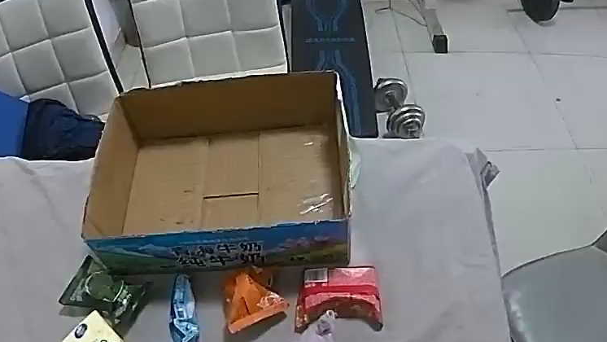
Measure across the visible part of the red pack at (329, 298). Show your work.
Actual size ~ 9.6 cm
Opposite edges: (298, 299), (380, 297)
Apparent size = sqrt((380 - 298)**2 + (299 - 297)**2) = 82 px
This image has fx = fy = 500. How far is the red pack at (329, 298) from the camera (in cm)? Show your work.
Distance from the camera = focal length * actual size / apparent size = 500 * 9.6 / 82 = 58.5 cm
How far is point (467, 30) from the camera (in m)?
2.100
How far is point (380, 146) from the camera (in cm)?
73.4
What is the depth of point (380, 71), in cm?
192.5
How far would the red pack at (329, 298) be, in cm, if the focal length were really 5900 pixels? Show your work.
Distance from the camera = focal length * actual size / apparent size = 5900 * 9.6 / 82 = 690.7 cm
